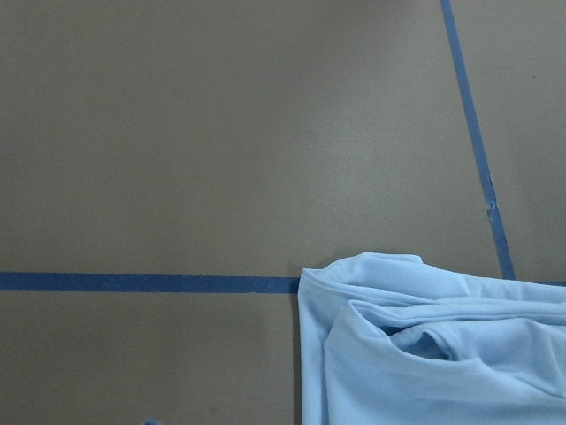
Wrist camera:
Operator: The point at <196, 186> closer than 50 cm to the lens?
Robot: yes
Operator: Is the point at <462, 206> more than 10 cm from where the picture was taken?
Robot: yes
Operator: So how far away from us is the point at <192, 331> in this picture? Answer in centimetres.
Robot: 22.8 cm
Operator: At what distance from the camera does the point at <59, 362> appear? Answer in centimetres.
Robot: 21.0 cm
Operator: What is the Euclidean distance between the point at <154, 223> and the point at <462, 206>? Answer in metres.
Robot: 0.211 m
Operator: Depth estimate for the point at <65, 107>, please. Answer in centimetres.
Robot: 26.1 cm
